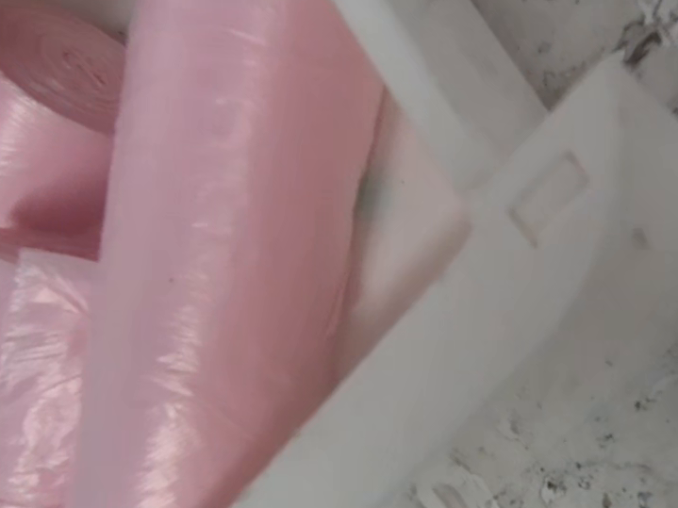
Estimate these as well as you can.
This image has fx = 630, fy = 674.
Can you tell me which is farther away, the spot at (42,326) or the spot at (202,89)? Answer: the spot at (42,326)
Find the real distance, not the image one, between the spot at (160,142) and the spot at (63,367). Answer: 65 millimetres
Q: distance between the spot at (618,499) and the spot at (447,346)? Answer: 85 millimetres
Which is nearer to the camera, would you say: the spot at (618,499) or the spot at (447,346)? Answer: the spot at (447,346)
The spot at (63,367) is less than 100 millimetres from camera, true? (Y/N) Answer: N
